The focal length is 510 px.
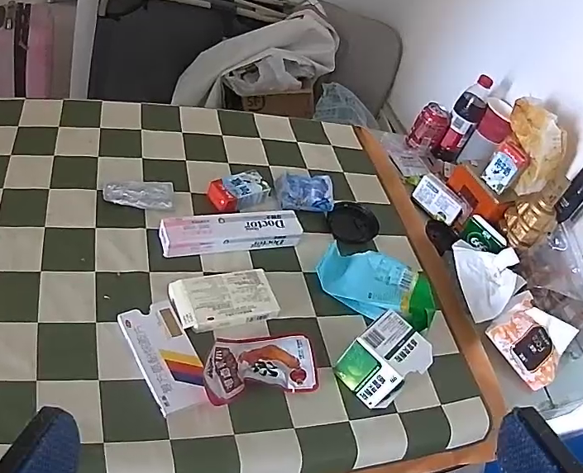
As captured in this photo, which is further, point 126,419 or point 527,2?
point 527,2

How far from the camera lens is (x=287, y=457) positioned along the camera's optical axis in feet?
1.87

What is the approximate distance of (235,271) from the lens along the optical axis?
2.437 ft

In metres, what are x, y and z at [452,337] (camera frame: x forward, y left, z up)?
(0.785, -0.262, -0.162)

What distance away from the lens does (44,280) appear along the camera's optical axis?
0.63 m

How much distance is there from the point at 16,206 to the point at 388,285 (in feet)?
1.92

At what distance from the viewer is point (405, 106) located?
1.52 metres

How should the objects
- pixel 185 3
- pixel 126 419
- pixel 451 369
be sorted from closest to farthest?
pixel 126 419, pixel 451 369, pixel 185 3

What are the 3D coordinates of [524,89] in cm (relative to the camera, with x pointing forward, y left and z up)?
(104.3, -53.2, 34.2)

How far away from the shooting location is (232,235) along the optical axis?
767 mm

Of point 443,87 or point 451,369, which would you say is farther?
point 443,87

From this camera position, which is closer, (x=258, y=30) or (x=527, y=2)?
(x=527, y=2)

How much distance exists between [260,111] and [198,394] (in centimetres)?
105.4

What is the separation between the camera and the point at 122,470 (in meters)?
0.50

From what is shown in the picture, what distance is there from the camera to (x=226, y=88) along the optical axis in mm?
1478

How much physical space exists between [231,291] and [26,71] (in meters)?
1.36

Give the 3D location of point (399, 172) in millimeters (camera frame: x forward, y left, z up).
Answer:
(1037, -225, 135)

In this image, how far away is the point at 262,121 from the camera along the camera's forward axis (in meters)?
1.03

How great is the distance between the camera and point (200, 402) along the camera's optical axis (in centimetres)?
58.2

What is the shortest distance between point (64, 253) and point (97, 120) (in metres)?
0.32

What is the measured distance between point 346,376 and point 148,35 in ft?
4.08

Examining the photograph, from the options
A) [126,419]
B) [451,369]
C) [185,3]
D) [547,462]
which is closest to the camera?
[547,462]

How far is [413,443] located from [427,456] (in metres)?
0.05
